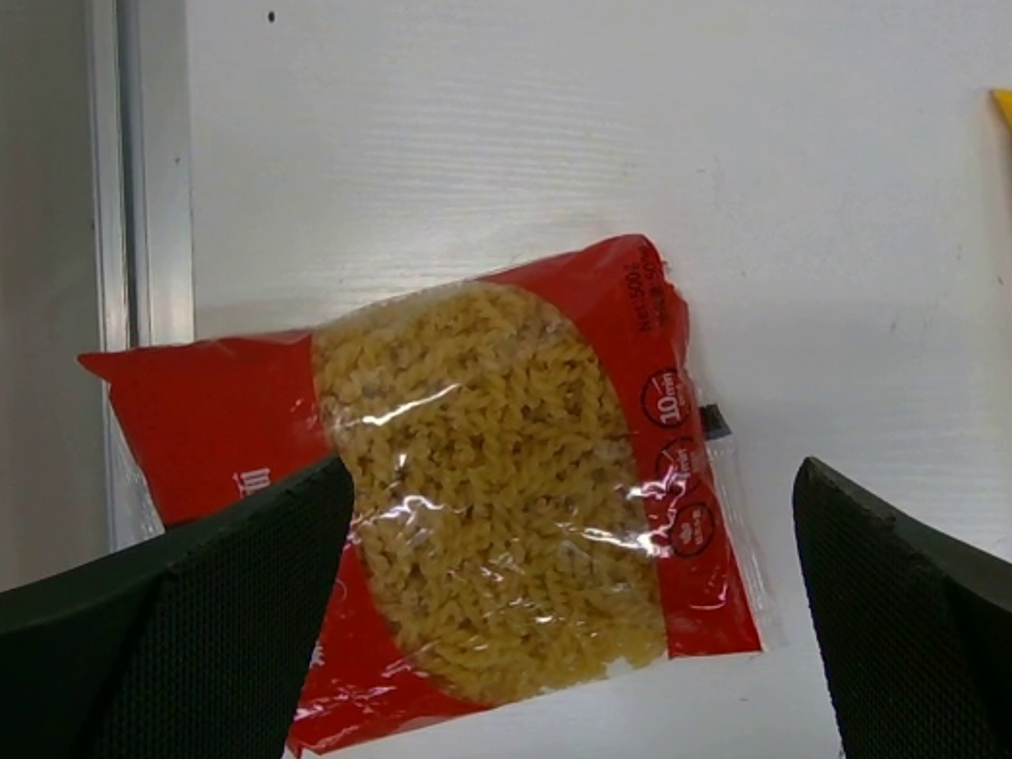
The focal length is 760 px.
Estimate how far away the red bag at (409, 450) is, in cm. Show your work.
True size ≈ 15.9 cm
Edges: (377, 304), (467, 711)
Apparent size = √((467 − 377)² + (711 − 304)²) = 417 px
Distance = focal length × true size / apparent size = 760 × 15.9 / 417 = 29.0 cm
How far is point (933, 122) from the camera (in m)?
0.314
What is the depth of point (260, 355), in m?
0.266
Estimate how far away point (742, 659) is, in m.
0.323
